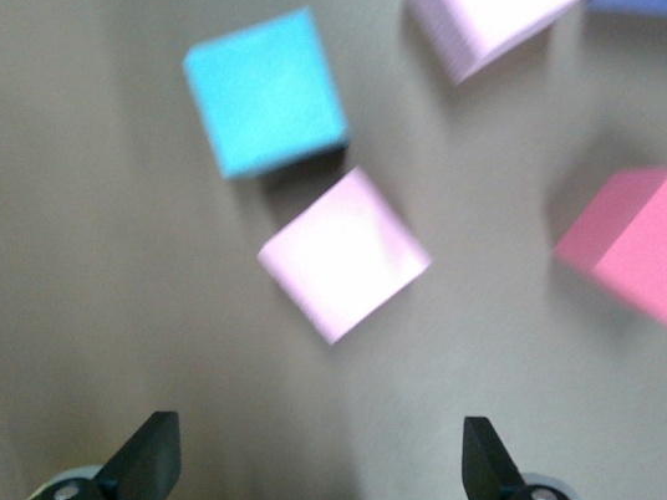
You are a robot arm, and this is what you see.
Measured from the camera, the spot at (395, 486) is 317 mm away.
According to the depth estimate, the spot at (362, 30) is 276 mm from the camera.
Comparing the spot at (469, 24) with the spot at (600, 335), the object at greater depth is the spot at (600, 335).
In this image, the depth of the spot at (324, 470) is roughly 319 mm.
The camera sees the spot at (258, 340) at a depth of 309 mm.
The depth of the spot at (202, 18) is 282 mm.
